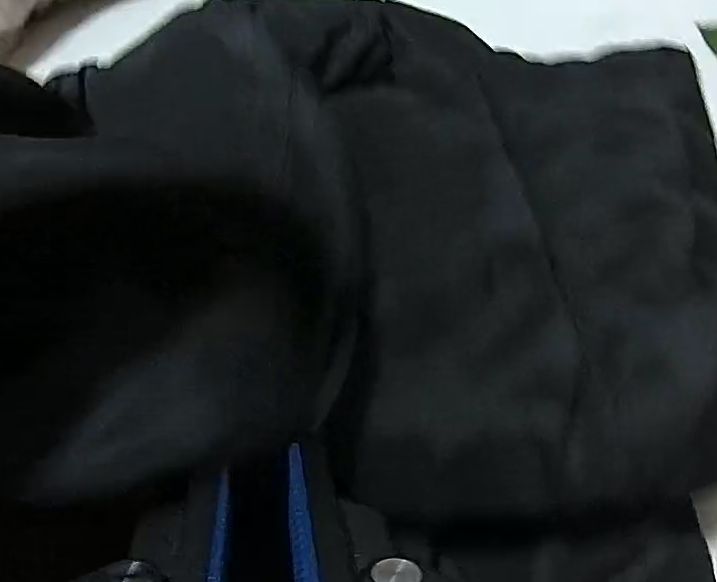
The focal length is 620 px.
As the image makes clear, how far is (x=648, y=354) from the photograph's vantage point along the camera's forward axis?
16.1cm

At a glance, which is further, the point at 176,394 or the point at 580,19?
the point at 580,19

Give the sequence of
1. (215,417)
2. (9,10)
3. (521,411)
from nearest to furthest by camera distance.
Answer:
(215,417) < (521,411) < (9,10)

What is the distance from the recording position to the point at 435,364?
156 millimetres

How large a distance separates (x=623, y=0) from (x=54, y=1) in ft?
1.557

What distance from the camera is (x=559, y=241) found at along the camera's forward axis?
0.177 meters

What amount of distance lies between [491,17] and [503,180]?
21.1cm

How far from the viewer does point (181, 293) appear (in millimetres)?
128

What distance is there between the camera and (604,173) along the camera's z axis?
0.614 ft

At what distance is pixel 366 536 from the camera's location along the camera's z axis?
8.9 centimetres

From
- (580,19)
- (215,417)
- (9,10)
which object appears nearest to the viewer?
(215,417)

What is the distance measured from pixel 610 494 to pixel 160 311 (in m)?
0.118

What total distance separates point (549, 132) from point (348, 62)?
0.072 metres

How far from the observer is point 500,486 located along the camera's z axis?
146 mm

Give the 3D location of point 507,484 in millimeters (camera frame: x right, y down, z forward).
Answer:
(38, 47, 146)

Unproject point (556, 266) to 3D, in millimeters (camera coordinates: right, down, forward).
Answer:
(58, -7, 173)

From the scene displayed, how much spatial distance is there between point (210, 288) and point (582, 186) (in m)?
0.122

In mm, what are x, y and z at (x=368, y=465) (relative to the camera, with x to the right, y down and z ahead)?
(3, 43, 150)

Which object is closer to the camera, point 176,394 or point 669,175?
point 176,394

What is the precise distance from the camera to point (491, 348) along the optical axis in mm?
157

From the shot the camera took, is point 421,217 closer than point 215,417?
No

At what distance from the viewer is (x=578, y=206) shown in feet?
0.597
